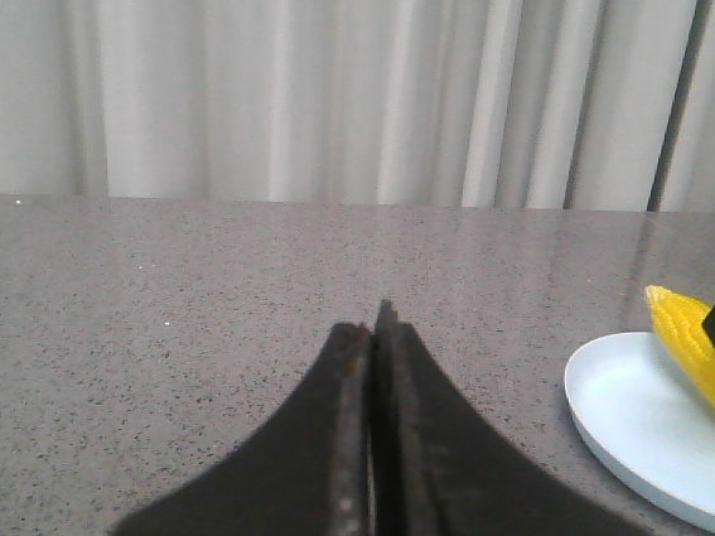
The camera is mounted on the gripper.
[INFO] the point at column 657, row 134-the point at column 13, row 506 closer to camera: the point at column 13, row 506
[INFO] the point at column 254, row 162 → the point at column 415, row 49 length: 22.6 centimetres
[INFO] the point at column 254, row 162 depth estimate: 72.3 centimetres
[INFO] lens-to-point at column 244, row 168 distance: 72.8 centimetres
[INFO] the point at column 415, row 49 camera distance: 67.1 centimetres
[INFO] est. distance the point at column 217, row 187 to the point at column 13, row 506: 47.4 centimetres
